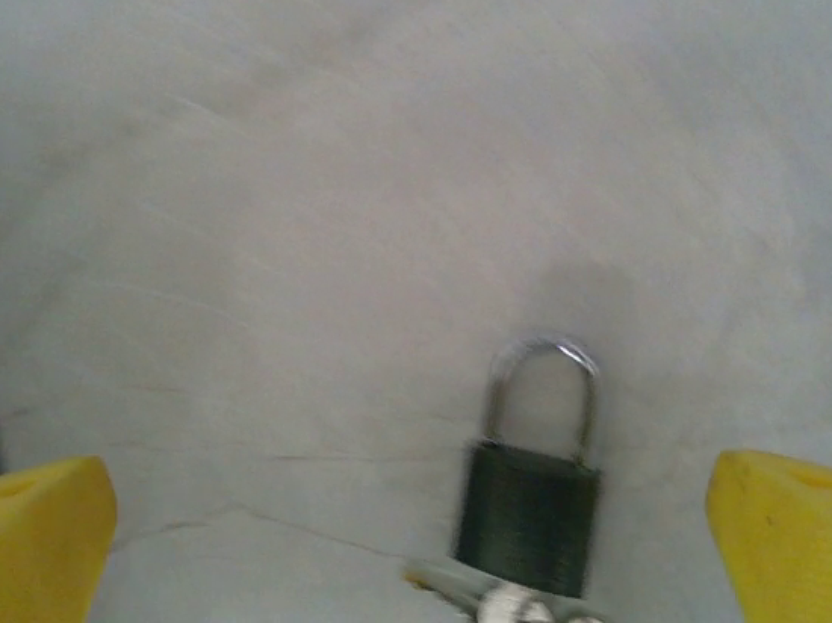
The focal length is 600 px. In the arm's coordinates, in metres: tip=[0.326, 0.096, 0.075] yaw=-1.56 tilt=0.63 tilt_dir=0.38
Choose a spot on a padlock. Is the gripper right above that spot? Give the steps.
Padlock: pixel (530, 514)
Spot straight below the gripper: (469, 425)
Gap right in the image: about 0.016 m
Gap up in the image: about -0.017 m
Image right, in the arm's axes = (cos(yaw), sin(yaw)) = (cos(-1.56), sin(-1.56)) = (0.011, -1.000)
Image up, in the arm's axes = (-sin(yaw), cos(yaw)) = (1.000, 0.011)
Move = gap right * image right + gap up * image up = 0.016 * (0.011, -1.000) + (-0.017) * (1.000, 0.011) = (-0.017, -0.016) m
Target = tip + move = (0.326, 0.096) + (-0.017, -0.016) = (0.309, 0.080) m
Distance to move = sqrt((-0.017)^2 + (-0.016)^2) = 0.023 m
Lined up (within 0.02 m)? 0.023 >= 0.02, so no
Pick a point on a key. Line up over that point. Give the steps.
Key: pixel (504, 598)
Spot straight below the gripper: (469, 425)
Gap right in the image: about 0.009 m
Gap up in the image: about -0.043 m
Image right, in the arm's axes = (cos(yaw), sin(yaw)) = (cos(-1.56), sin(-1.56)) = (0.011, -1.000)
Image up, in the arm's axes = (-sin(yaw), cos(yaw)) = (1.000, 0.011)
Move = gap right * image right + gap up * image up = 0.009 * (0.011, -1.000) + (-0.043) * (1.000, 0.011) = (-0.043, -0.009) m
Target = tip + move = (0.326, 0.096) + (-0.043, -0.009) = (0.283, 0.087) m
Distance to move = sqrt((-0.043)^2 + (-0.009)^2) = 0.044 m
Lined up before moving (within 0.02 m)? 0.044 >= 0.02, so no
